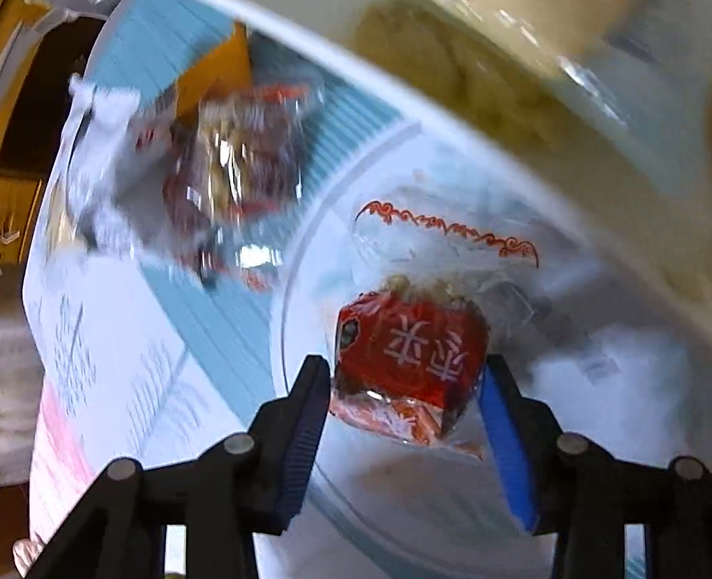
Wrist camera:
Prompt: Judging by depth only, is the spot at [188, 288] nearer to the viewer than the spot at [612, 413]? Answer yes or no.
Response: no

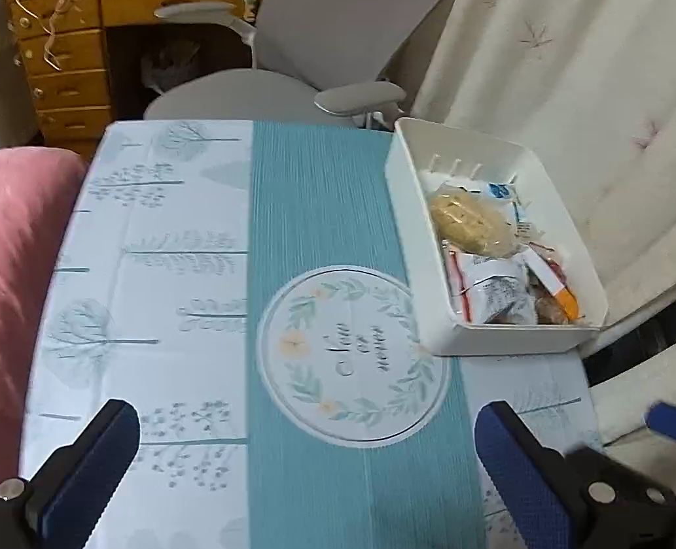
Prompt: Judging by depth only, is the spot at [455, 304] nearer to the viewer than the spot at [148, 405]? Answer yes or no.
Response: no

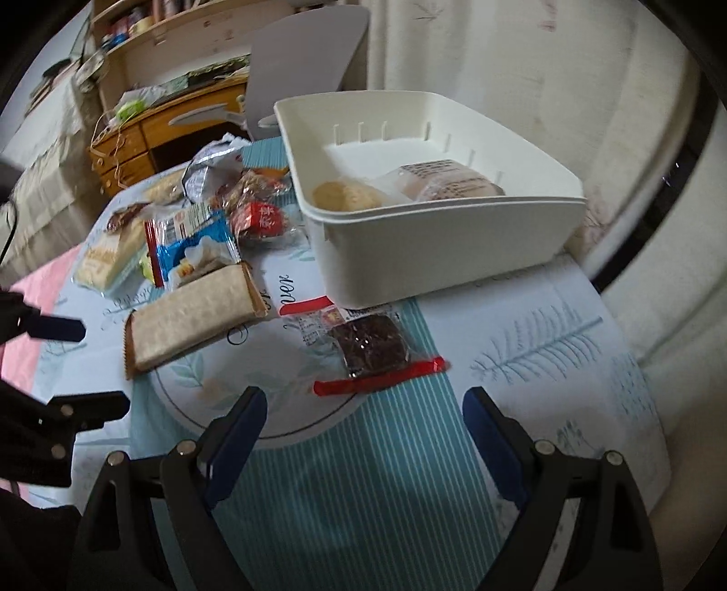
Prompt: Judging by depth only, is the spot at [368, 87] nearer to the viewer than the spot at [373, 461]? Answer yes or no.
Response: no

